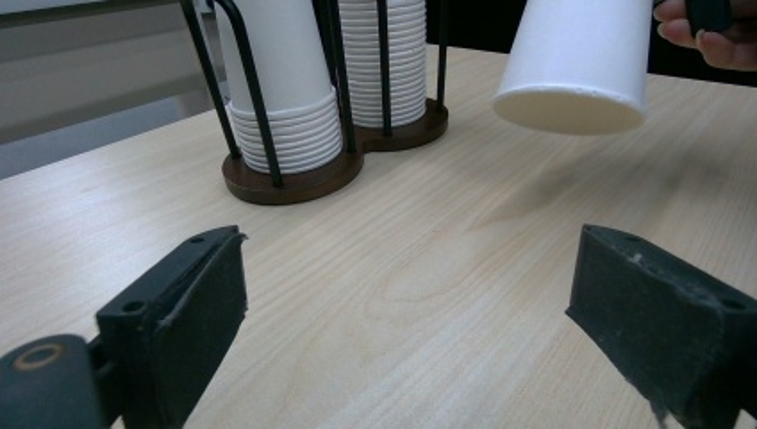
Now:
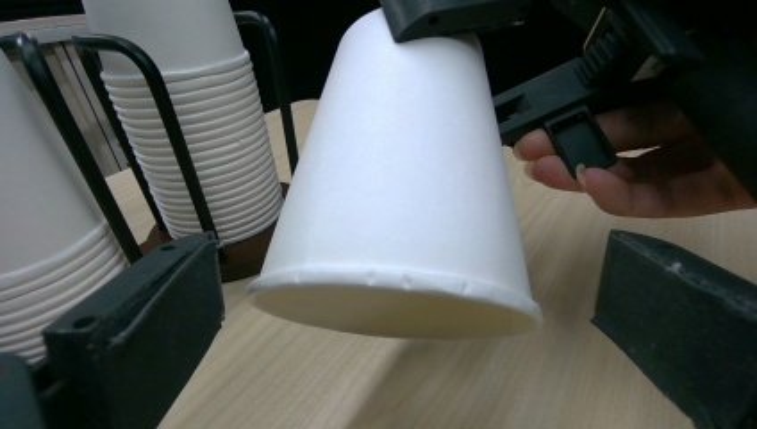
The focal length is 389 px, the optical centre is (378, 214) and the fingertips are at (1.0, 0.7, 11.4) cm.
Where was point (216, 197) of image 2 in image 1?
[396, 89]
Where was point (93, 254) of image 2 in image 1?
[328, 110]
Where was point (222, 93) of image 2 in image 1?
[410, 11]
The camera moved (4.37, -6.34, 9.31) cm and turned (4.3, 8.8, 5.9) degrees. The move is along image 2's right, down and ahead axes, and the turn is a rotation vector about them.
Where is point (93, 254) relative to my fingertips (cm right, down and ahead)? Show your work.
Same point in image 1: (328, 110)
Lens distortion: small
Without the rotation = (328, 110) rotated by (-4.3, -8.8, -5.9) degrees = (258, 147)
Parallax in x = 258 - 93 = 165 px
Pixels from centre = 258 - 378 = -120 px
Depth = (focal length * move right - pixels from centre * move ahead) / parallax = (389 * 4.37 - (-120) * 9.31) / 165 = (1699.93 - (-1117.2)) / 165 = 2817.13 / 165 = 17.1 cm
Right of the camera: about -12.7 cm
Down from the camera: about 1.8 cm
Offset = (right, down, depth) - fingertips = (-12.7, 1.8, 17.1) - (1.0, 0.7, 11.4) = (-13.7, 1.1, 5.7) cm
Would the fingertips close on that exact spot? no
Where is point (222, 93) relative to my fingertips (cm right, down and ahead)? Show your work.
Same point in image 1: (410, 11)
Lens distortion: small
Without the rotation = (410, 11) rotated by (-4.3, -8.8, -5.9) degrees = (331, 47)
Parallax in x = 331 - 222 = 109 px
Pixels from centre = 331 - 378 = -47 px
Depth = (focal length * move right - pixels from centre * move ahead) / parallax = (389 * 4.37 - (-47) * 9.31) / 109 = (1699.93 - (-437.57)) / 109 = 2137.5 / 109 = 19.6 cm
Right of the camera = (x - centre x) * depth / focal length = (222 - 378) * 19.6 / 389 = -7.9 cm
Down from the camera = (y - centre y) * depth / focal length = (93 - 214) * 19.6 / 389 = -6.1 cm
Offset = (right, down, depth) - fingertips = (-7.9, -6.1, 19.6) - (1.0, 0.7, 11.4) = (-8.9, -6.8, 8.2) cm
Would the fingertips close on that exact spot? no
